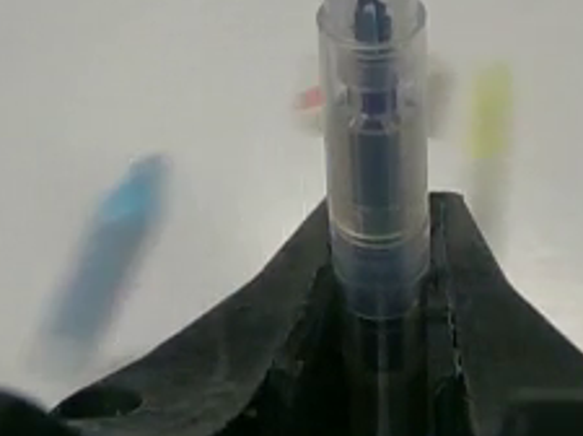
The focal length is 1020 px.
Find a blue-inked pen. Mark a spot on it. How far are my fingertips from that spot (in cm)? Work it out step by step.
Where the fingertips would meet: pixel (391, 219), depth ≈ 14.9 cm
Blue-inked pen: pixel (125, 219), depth ≈ 46.0 cm
Forward = object depth − fingertip depth = 46.0 − 14.9 = 31.1 cm
Right of the fingertips ≈ -13.3 cm
Down from the fingertips ≈ 4.0 cm
Straight-line distance = √(forward² + right² + down²) = √(31.1² + (-13.3)² + 4.0²) = 34.1 cm
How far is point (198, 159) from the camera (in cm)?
47.0
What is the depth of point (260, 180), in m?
0.455
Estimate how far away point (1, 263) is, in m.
0.484
